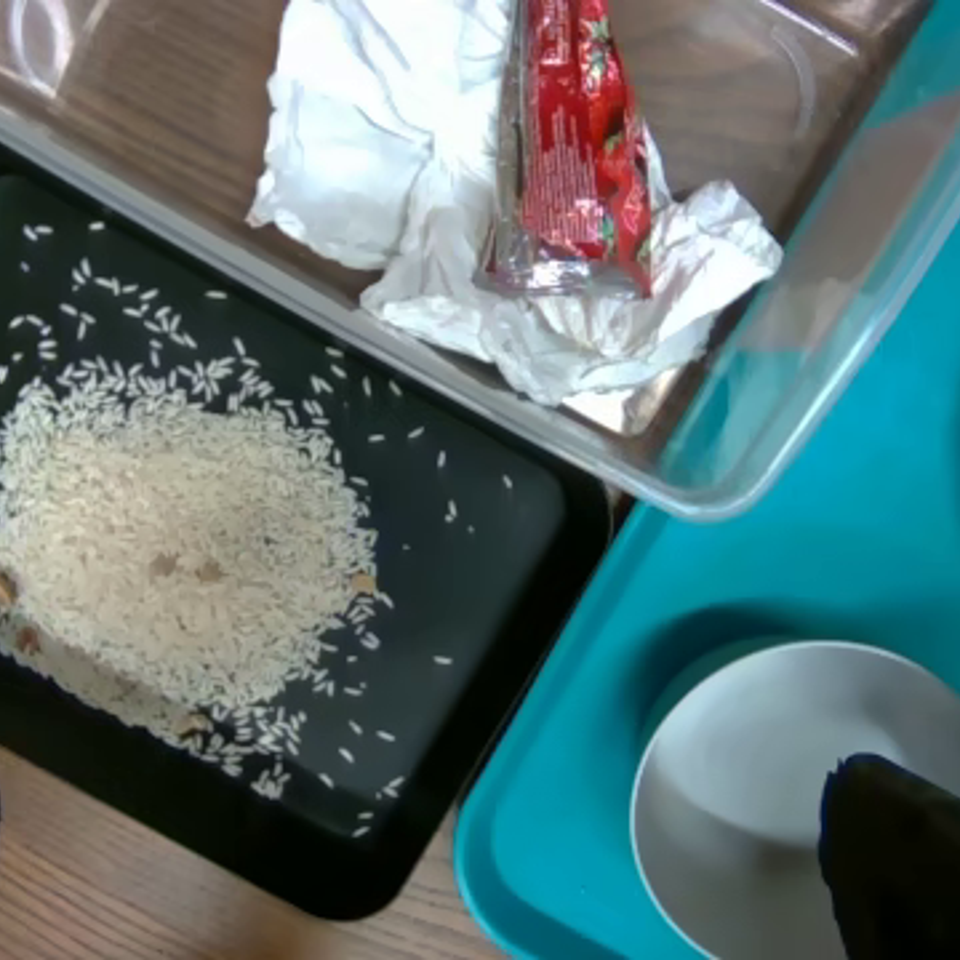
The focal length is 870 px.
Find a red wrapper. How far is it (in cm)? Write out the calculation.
Location: (574, 222)
Endpoints: (500, 148), (646, 148)
Span in the image = 646 − 500 = 146 px
Real span ≈ 4.5 cm
Depth = focal length × real span ÷ span in the image = 870 × 4.5 ÷ 146 = 26.8 cm
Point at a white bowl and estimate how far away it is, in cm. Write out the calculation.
Location: (798, 705)
Endpoints: (659, 911), (924, 672)
Span in the image = √((924 − 659)² + (911 − 672)²) = 357 px
Real span ≈ 12.6 cm
Depth = focal length × real span ÷ span in the image = 870 × 12.6 ÷ 357 = 30.7 cm
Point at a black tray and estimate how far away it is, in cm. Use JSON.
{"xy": [300, 857], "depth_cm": 33.2}
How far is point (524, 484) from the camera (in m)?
0.321
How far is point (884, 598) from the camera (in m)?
0.319
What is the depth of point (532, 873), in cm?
33.7
